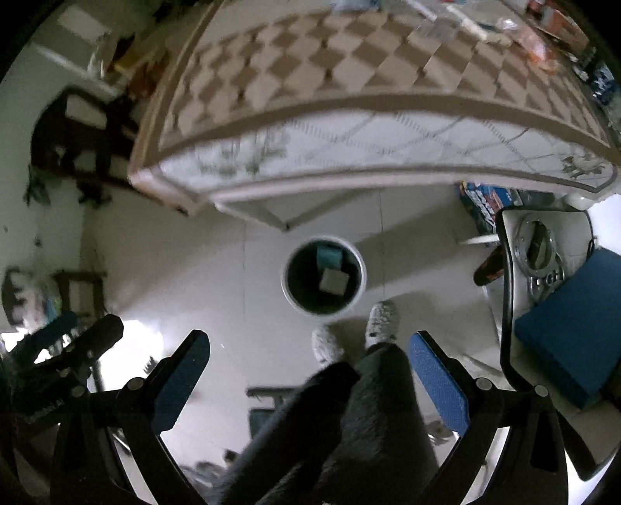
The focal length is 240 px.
Query: Give the pixel coordinates of a checkered table.
Result: 349,58
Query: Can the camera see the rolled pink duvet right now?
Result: No
Query: So how far is the spot at pixel 331,195 from the spot at pixel 261,187? No need to be exact.
Result: Roughly 67 centimeters
